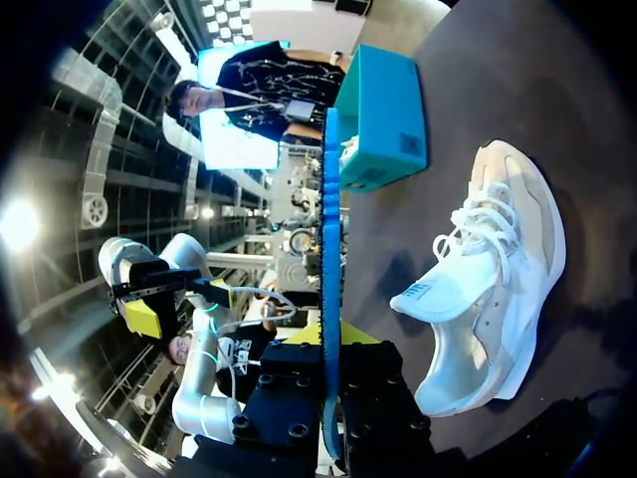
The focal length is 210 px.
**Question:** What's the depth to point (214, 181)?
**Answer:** 5.72 meters

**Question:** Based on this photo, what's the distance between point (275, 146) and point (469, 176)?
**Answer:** 1.50 meters

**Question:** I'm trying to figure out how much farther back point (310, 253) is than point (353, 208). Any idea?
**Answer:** 2.03 meters

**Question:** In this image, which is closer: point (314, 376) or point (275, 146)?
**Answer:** point (314, 376)

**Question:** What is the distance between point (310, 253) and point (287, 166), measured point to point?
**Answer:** 4.62 meters

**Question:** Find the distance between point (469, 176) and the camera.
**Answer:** 0.25 meters

